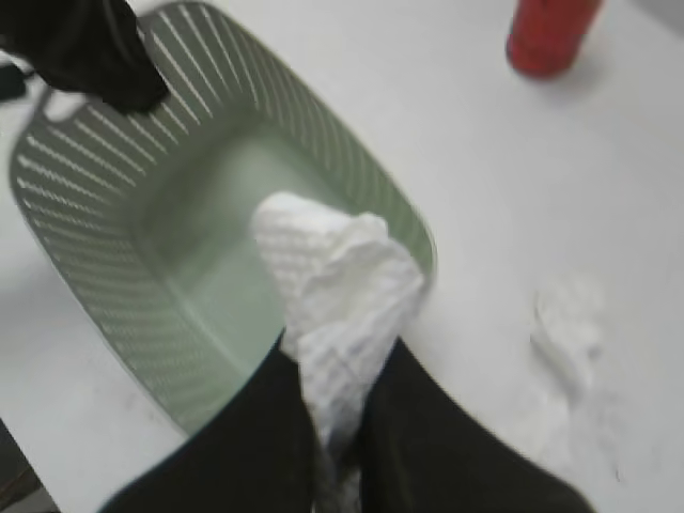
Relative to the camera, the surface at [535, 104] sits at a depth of 36.6 centimeters.
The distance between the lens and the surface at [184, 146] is 37.3 centimeters.
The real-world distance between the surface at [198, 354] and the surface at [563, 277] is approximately 23.6 centimeters.
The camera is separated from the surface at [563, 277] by 33.2 centimeters.
